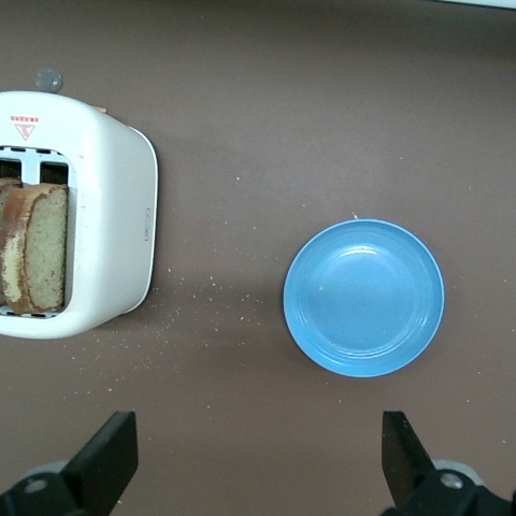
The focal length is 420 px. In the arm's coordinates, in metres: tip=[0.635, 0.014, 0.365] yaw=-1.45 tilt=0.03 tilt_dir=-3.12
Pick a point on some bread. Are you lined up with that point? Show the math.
Bread: pixel (5, 258)
Where the gripper would land: (280, 276)
Error right in the image ≈ -0.196 m
Error up in the image ≈ 0.053 m
Image right, in the arm's axes = (cos(yaw), sin(yaw)) = (cos(-1.45), sin(-1.45)) = (0.121, -0.993)
Image up, in the arm's axes = (-sin(yaw), cos(yaw)) = (0.993, 0.121)
Move = error right × image right + error up × image up = -0.196 × (0.121, -0.993) + 0.053 × (0.993, 0.121) = (0.029, 0.201) m
Target = tip + move = (0.635, 0.014) + (0.029, 0.201) = (0.664, 0.215) m
Length of the move = √(0.029² + 0.201²) = 0.203 m
Lined up (within 0.02 m)? 0.203 ≥ 0.02, so no
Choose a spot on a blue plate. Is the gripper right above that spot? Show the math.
Blue plate: pixel (364, 297)
Where the gripper would land: (280, 276)
Error right in the image ≈ 0.107 m
Error up in the image ≈ -0.027 m
Image right, in the arm's axes = (cos(yaw), sin(yaw)) = (cos(-1.45), sin(-1.45)) = (0.121, -0.993)
Image up, in the arm's axes = (-sin(yaw), cos(yaw)) = (0.993, 0.121)
Move = error right × image right + error up × image up = 0.107 × (0.121, -0.993) + (-0.027) × (0.993, 0.121) = (-0.014, -0.110) m
Target = tip + move = (0.635, 0.014) + (-0.014, -0.110) = (0.621, -0.096) m
Length of the move = √((-0.014)² + (-0.110)²) = 0.111 m
Lined up (within 0.02 m)? 0.111 ≥ 0.02, so no
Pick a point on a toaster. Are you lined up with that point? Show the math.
Toaster: pixel (102, 205)
Where the gripper would land: (280, 276)
Error right in the image ≈ -0.155 m
Error up in the image ≈ 0.092 m
Image right, in the arm's axes = (cos(yaw), sin(yaw)) = (cos(-1.45), sin(-1.45)) = (0.121, -0.993)
Image up, in the arm's axes = (-sin(yaw), cos(yaw)) = (0.993, 0.121)
Move = error right × image right + error up × image up = -0.155 × (0.121, -0.993) + 0.092 × (0.993, 0.121) = (0.073, 0.165) m
Target = tip + move = (0.635, 0.014) + (0.073, 0.165) = (0.708, 0.179) m
Length of the move = √(0.073² + 0.165²) = 0.180 m
Lined up (within 0.02 m)? 0.180 ≥ 0.02, so no
